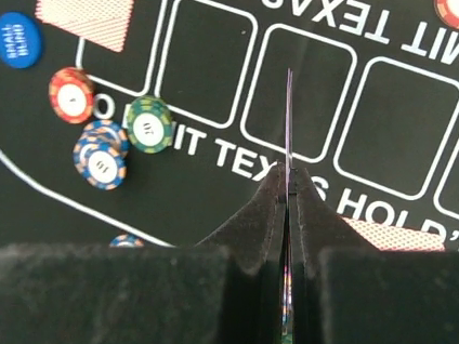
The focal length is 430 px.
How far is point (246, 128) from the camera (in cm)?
34.0
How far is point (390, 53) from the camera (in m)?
0.301
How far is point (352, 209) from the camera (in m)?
0.332
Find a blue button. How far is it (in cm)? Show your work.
Position in the image: (16, 37)
Edge pixels: (17, 13), (17, 67)
Span in the image = 67 - 13 = 54 px
Physical span ~ 4.8 cm
Distance = focal length * physical span / span in the image = 430 * 4.8 / 54 = 38.2 cm
